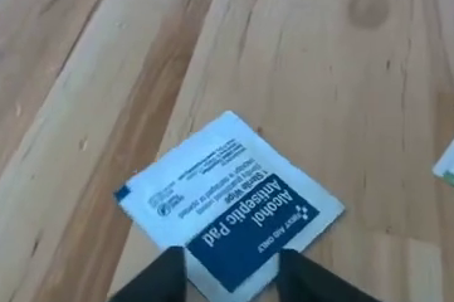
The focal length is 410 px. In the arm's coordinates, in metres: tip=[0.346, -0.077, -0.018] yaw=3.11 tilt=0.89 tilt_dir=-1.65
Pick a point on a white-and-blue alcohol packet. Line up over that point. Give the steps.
White-and-blue alcohol packet: pixel (220, 201)
Going straight down, the gripper lands at: (237, 272)
Gap right in the picture ≈ -0.005 m
Gap up in the picture ≈ 0.011 m
Picture right, in the arm's axes = (cos(yaw), sin(yaw)) = (cos(3.11), sin(3.11)) = (-1.000, 0.032)
Picture up, in the arm's axes = (-sin(yaw), cos(yaw)) = (-0.032, -1.000)
Move = gap right · picture right + gap up · picture up = -0.005 · (-1.000, 0.032) + 0.011 · (-0.032, -1.000) = (0.005, -0.011) m
Goal = tip + move = (0.346, -0.077) + (0.005, -0.011) = (0.351, -0.088) m
Length of the move = √(0.005² + (-0.011)²) = 0.012 m
Already lined up (within 0.02 m)? 0.012 < 0.02, so yes
